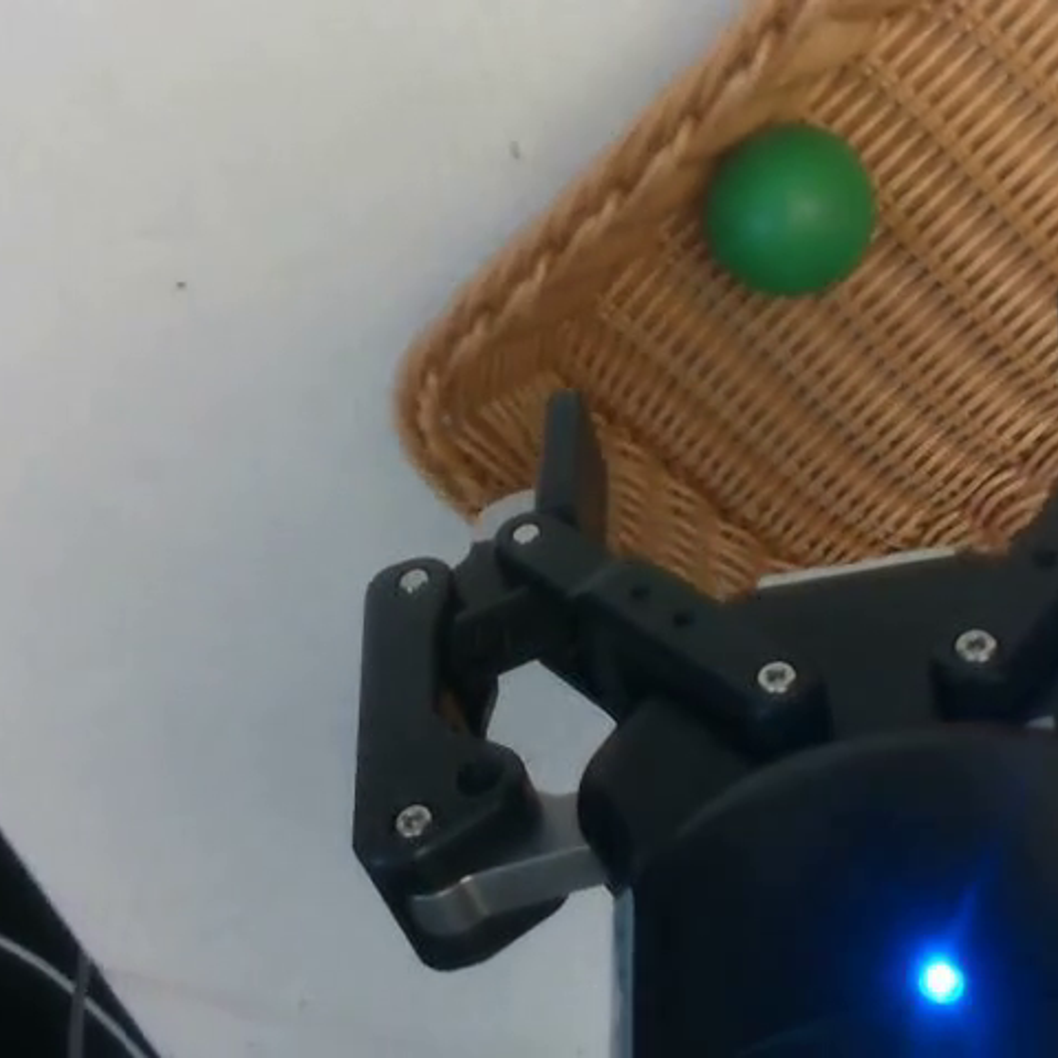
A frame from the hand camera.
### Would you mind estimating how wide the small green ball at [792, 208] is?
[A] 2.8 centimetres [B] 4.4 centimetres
[B]

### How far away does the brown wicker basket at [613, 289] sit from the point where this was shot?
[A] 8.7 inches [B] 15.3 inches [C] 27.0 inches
[B]

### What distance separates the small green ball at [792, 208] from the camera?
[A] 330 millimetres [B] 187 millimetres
[A]

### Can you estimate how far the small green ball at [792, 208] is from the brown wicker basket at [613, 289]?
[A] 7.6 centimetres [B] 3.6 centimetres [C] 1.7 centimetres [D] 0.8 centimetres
[A]

